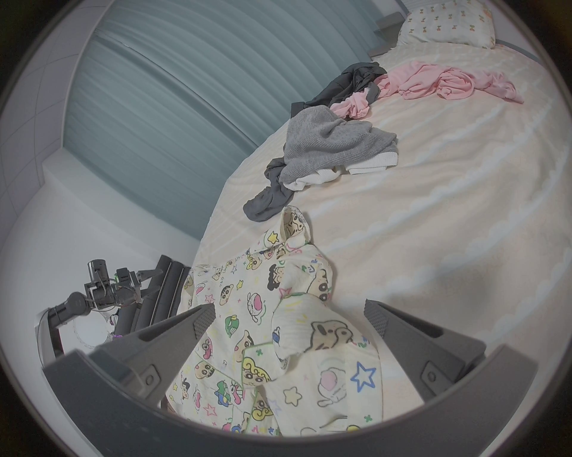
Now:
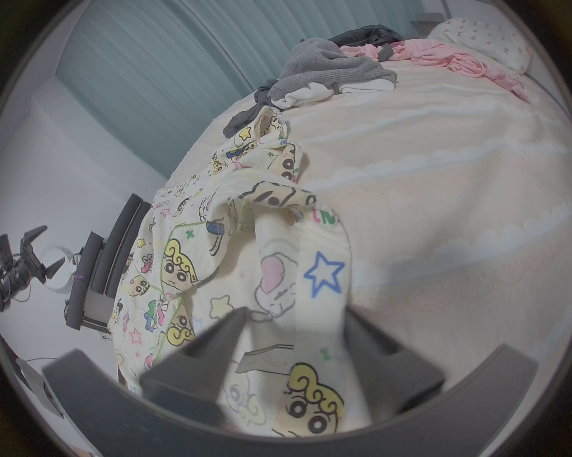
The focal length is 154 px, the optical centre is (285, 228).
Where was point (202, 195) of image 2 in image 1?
[245, 289]
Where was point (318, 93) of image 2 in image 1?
[327, 178]
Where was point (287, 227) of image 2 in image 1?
[334, 348]
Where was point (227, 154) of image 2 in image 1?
[260, 252]
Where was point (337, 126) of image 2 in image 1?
[355, 226]
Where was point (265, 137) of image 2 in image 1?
[292, 241]
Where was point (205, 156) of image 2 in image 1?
[232, 234]
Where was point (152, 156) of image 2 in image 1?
[175, 218]
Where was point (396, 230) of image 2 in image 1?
hidden
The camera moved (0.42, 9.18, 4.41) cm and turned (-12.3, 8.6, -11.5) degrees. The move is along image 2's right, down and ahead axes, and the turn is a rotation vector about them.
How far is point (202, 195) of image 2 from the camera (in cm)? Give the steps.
In image 1: (245, 289)
Lens distortion: too large to triangulate
Depth by eye ≈ 23.7 cm
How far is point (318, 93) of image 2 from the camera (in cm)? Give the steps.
In image 1: (327, 178)
Lens distortion: too large to triangulate
Depth by eye ≈ 19.9 cm
